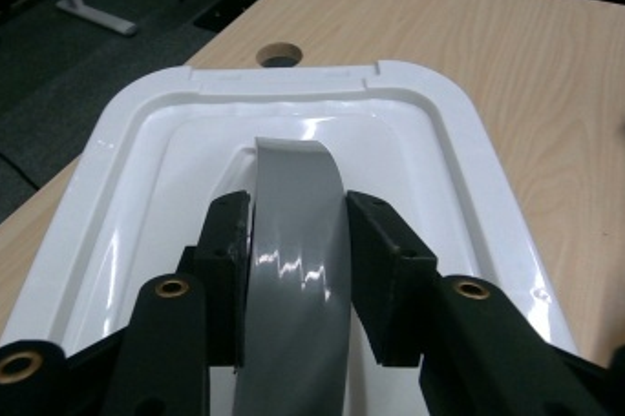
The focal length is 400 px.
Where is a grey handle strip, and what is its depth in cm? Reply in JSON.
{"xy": [291, 373], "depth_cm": 8.1}
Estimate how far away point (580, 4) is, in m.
0.44
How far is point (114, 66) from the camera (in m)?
1.59
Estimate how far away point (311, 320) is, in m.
0.08
